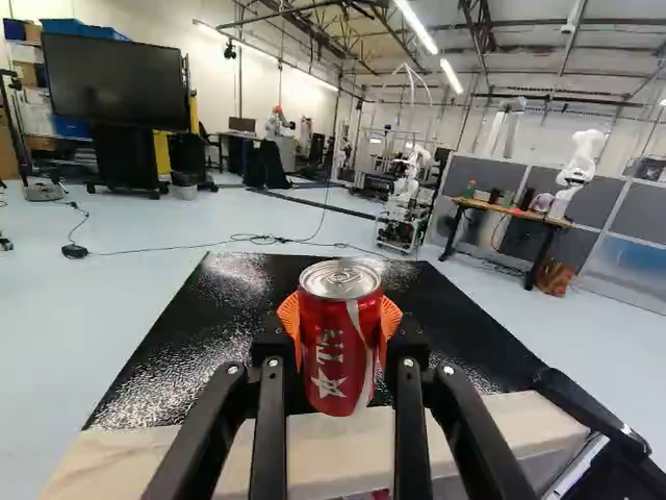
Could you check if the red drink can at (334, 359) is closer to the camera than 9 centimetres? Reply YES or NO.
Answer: NO
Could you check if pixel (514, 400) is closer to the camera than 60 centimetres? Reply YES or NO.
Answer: YES
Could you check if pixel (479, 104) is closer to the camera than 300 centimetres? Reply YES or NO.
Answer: NO
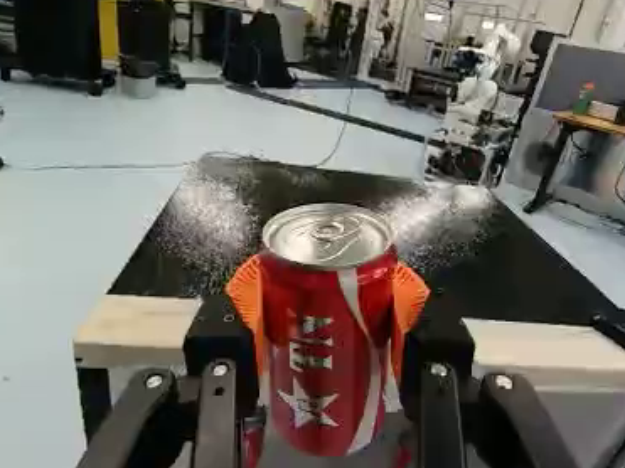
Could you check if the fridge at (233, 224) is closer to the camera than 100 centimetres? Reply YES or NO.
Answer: YES
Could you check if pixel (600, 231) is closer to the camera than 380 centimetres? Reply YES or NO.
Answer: YES
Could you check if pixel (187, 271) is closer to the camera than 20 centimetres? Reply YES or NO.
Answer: NO
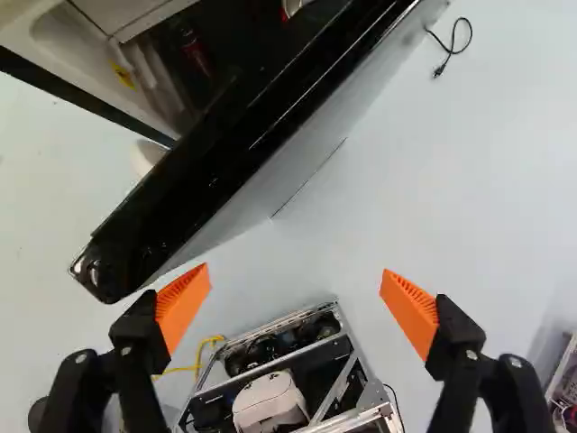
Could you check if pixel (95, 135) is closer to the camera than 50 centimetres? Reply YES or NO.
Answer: NO
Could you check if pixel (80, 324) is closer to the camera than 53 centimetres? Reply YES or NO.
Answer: NO
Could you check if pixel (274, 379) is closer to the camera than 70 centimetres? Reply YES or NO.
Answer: YES
